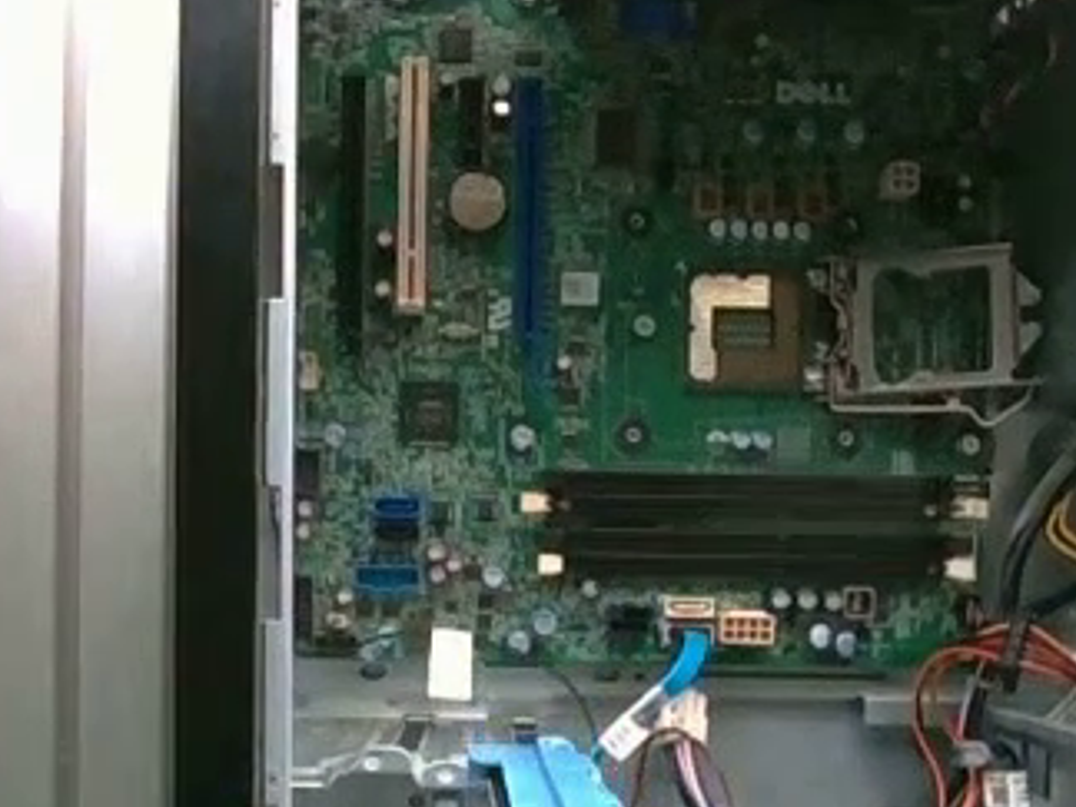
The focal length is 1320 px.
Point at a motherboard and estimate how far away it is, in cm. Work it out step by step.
Position in the image: (665, 297)
Edges: (659, 656), (666, 2)
Span in the image = sqrt((666 - 659)**2 + (656 - 2)**2) = 654 px
Real span ~ 22.7 cm
Depth = focal length * real span / span in the image = 1320 * 22.7 / 654 = 45.8 cm
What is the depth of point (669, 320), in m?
0.461
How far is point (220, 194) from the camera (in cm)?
30.4
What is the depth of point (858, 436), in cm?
46.2
